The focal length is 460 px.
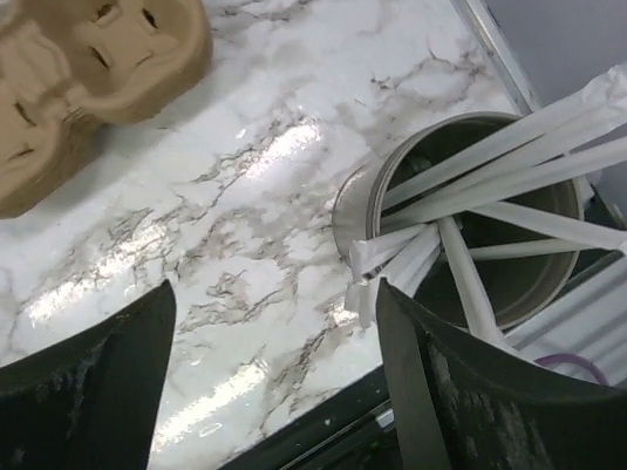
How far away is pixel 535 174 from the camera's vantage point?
9.13 inches

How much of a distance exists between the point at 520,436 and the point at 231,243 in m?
0.323

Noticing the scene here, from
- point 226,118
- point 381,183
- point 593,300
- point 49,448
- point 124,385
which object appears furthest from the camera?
point 593,300

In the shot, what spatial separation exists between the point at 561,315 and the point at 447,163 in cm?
21.8

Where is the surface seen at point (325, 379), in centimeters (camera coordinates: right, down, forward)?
(0.9, 11.9, 37.8)

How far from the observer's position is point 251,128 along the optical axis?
1.203ft

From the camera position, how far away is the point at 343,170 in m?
0.374

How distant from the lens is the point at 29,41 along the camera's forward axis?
0.893ft

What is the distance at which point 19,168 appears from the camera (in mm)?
273

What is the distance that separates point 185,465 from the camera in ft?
1.216

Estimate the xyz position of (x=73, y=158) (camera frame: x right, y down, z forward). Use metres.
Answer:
(-0.165, -0.052, 0.308)

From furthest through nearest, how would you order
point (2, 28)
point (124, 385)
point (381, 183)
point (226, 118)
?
point (226, 118) → point (2, 28) → point (381, 183) → point (124, 385)

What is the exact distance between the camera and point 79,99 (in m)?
0.278

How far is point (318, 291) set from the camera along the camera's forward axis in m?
0.376

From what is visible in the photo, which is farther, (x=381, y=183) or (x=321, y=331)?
(x=321, y=331)

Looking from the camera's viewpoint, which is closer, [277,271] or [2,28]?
[2,28]

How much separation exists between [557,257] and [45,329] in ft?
1.199

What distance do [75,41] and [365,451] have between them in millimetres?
374

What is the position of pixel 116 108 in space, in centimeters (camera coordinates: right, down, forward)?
(-12.2, -7.8, 27.8)

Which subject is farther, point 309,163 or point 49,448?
point 309,163

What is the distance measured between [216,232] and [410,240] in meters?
0.176

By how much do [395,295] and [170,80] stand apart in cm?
22.1

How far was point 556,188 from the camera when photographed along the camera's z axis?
0.793 feet
